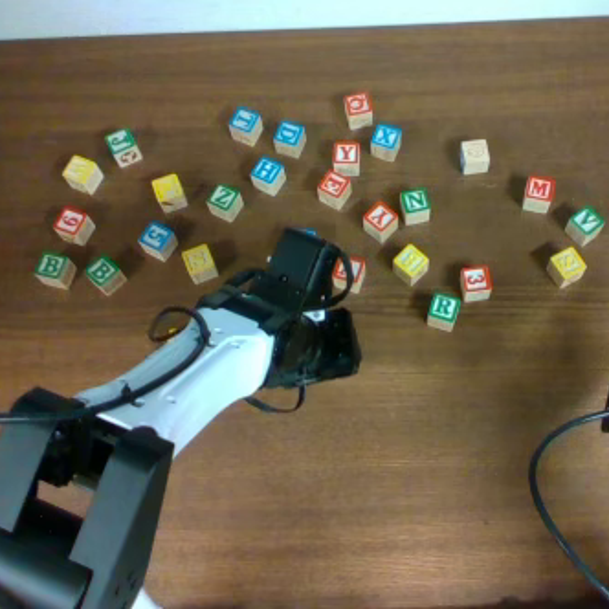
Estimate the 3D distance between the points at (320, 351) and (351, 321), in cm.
5.1
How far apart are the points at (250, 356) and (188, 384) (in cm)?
7.9
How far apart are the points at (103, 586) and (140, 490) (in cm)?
5.4
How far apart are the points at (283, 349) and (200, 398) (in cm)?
12.4
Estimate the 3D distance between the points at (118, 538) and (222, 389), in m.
0.15
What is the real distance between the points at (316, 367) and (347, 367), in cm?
3.1
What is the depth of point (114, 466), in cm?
45.5
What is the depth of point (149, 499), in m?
0.46
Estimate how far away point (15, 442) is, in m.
0.46
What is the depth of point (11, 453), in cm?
46.2
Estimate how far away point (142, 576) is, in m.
0.50
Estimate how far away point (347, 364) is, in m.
0.82
